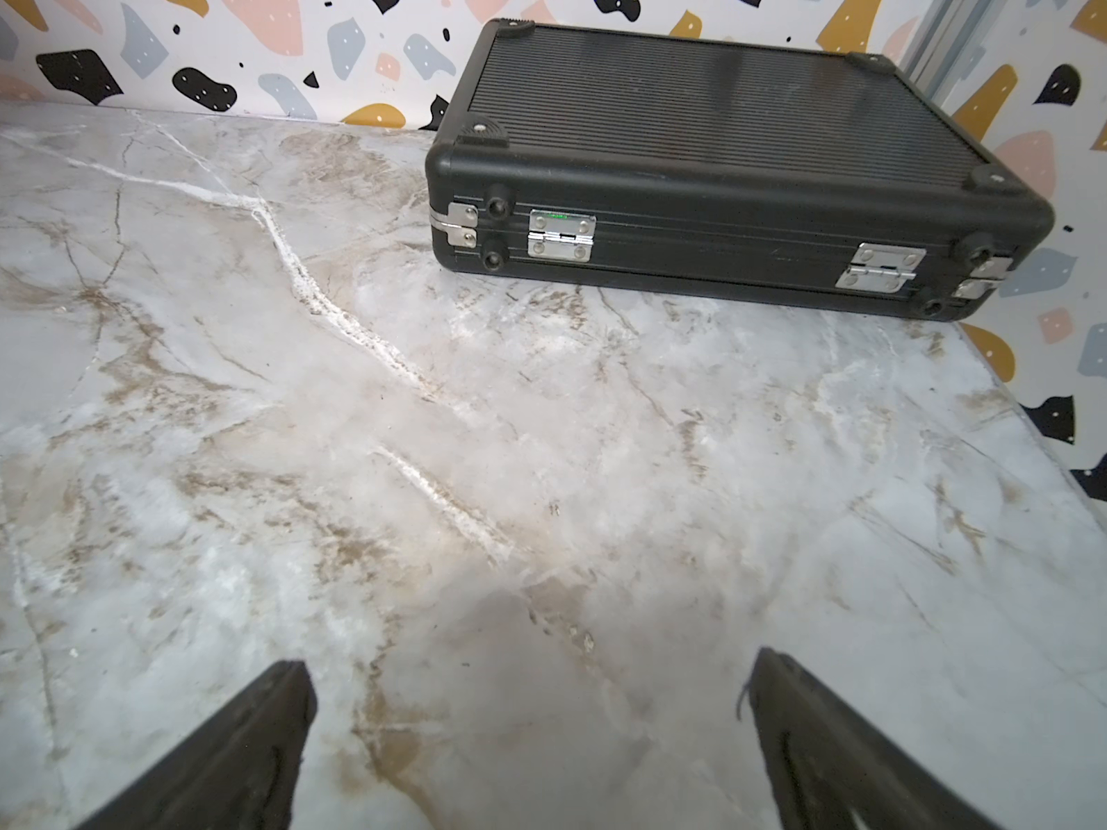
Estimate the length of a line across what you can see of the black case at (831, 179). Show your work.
True size ≈ 28.5 cm
Edge pixels: (434, 139), (1048, 202)
Size in pixels = sqrt((1048 - 434)^2 + (202 - 139)^2) = 617 px
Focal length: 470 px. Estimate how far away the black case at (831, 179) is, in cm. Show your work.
Distance = focal length * true size / size in pixels = 470 * 28.5 / 617 = 21.7 cm
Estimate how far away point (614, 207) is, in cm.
22.3
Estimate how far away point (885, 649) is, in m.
0.155
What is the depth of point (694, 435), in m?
0.202
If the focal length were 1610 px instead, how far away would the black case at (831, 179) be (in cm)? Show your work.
Distance = focal length * true size / size in pixels = 1610 * 28.5 / 617 = 74.4 cm
